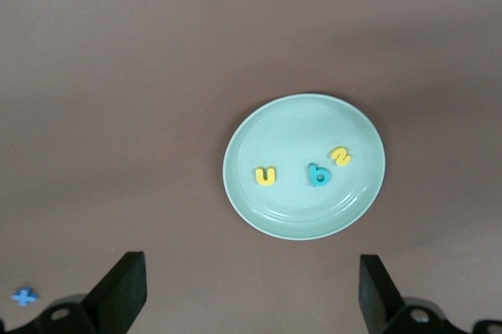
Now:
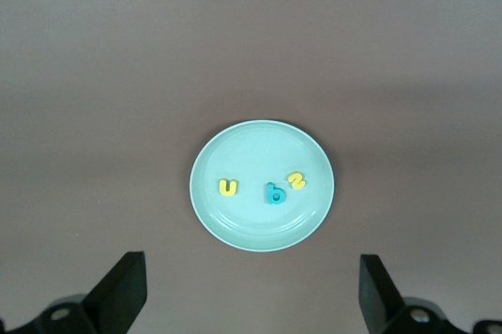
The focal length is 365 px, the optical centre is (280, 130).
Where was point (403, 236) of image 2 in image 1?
[467, 198]
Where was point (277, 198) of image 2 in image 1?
[321, 179]
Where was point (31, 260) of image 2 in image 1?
[71, 283]
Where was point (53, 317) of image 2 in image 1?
on the gripper
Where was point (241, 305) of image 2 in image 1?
[298, 296]
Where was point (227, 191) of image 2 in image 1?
[265, 180]
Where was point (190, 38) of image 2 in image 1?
[195, 14]
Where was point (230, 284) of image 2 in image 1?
[283, 277]
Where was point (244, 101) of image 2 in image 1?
[268, 77]
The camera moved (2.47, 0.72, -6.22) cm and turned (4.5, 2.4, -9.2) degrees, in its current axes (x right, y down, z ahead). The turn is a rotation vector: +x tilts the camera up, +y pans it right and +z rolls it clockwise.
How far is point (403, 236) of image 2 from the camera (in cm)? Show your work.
Match in image 1: (467, 198)
Lens distortion: small
Without the rotation = (467, 198) rotated by (-4.5, -2.4, 9.2) degrees = (436, 254)
Disparity in x = 436 − 403 = 33 px
Pixels from centre = 436 − 280 = 156 px
Depth = (focal length × move right − pixels from centre × move ahead) / disparity = (365 × 2.47 − 156 × (-6.22)) / 33 = (901.55 − (-970.32)) / 33 = 1871.87 / 33 = 56.7 cm
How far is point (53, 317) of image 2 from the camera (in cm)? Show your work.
Match in image 1: it moves with the camera, so can't triangulate
Depth by eye ≈ 10.3 cm
